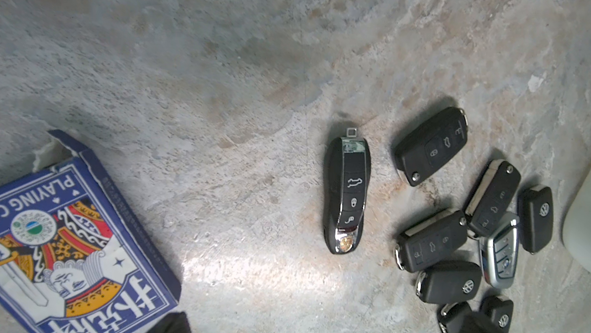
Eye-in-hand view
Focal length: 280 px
If the picture loses rows of pixels from its top, does the slim black key @ column 435, row 141 outlast the black Volkswagen fob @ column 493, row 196?
[1] yes [2] no
[2] no

If you scatter-plot the objects' pixel coordinates on matplotlib's default y-up axes without inverting them, which of the black Volkswagen fob or the slim black key @ column 435, row 141 is plotted higher?
[1] the black Volkswagen fob [2] the slim black key
[1] the black Volkswagen fob

If a robot that mixes up left and right were told to grab the one on the left in this view, which of the chrome-trimmed car key @ column 349, row 151 or the black Volkswagen fob would it grab?
[1] the chrome-trimmed car key [2] the black Volkswagen fob
[2] the black Volkswagen fob

In a pixel editor, which arrow, right or left, would you hold to drag a marker placed on the black Volkswagen fob over to the chrome-trimmed car key @ column 349, row 151?
[1] left [2] right
[1] left

